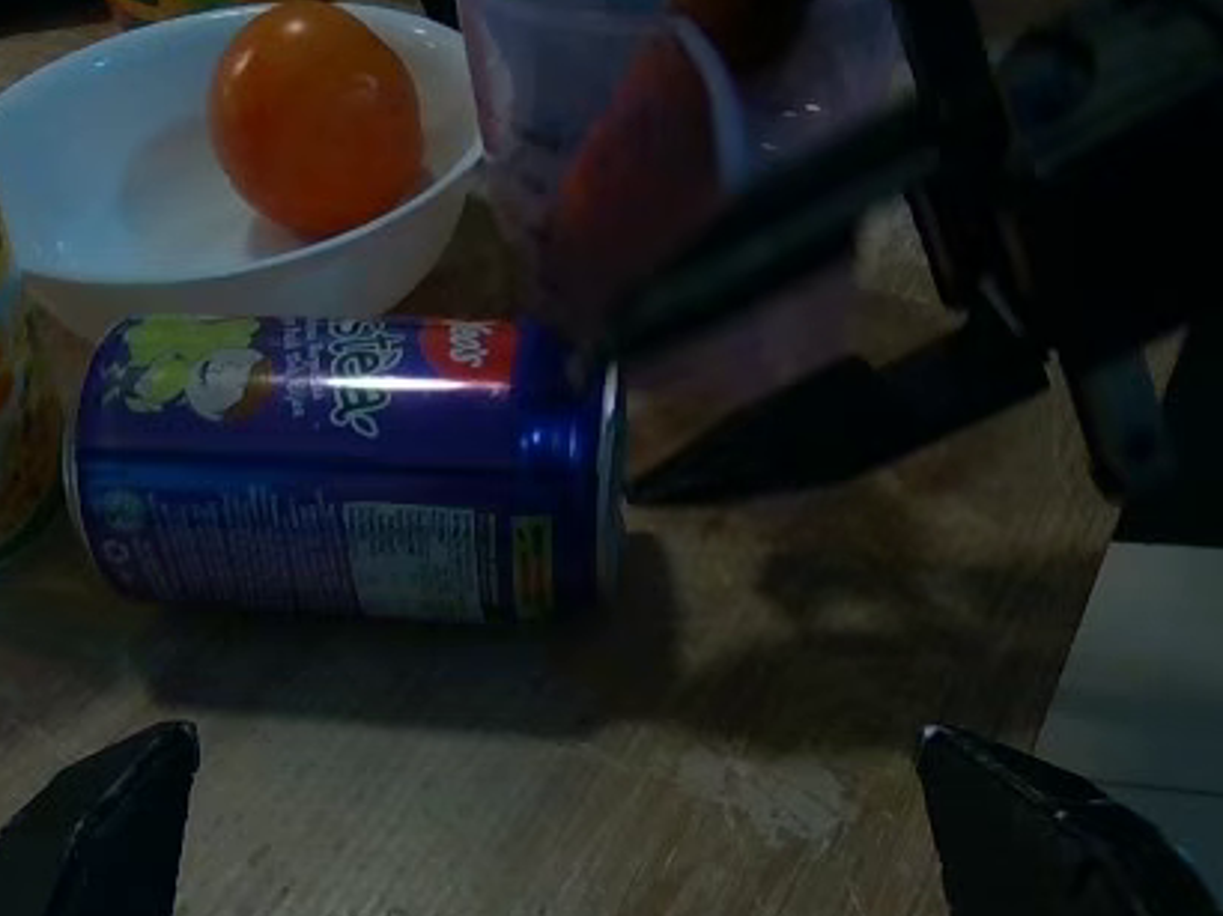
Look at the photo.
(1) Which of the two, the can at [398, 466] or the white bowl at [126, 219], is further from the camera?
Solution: the white bowl
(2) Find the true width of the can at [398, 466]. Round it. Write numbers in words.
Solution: six centimetres
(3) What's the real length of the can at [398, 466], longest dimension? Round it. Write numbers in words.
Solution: twelve centimetres
